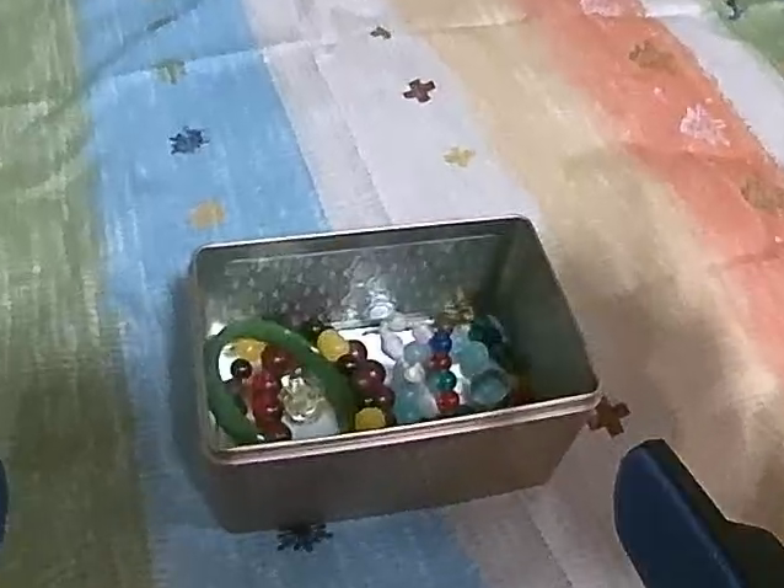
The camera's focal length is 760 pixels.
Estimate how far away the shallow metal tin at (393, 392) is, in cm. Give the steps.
True size ≈ 11.2 cm
Edge pixels: (375, 229), (406, 509)
Size in the image = sqrt((406 - 375)^2 + (509 - 229)^2) = 282 px
Distance = focal length * true size / size in the image = 760 * 11.2 / 282 = 30.2 cm
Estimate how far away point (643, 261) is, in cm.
37.1
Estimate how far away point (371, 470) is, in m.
0.253
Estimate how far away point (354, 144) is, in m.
0.423
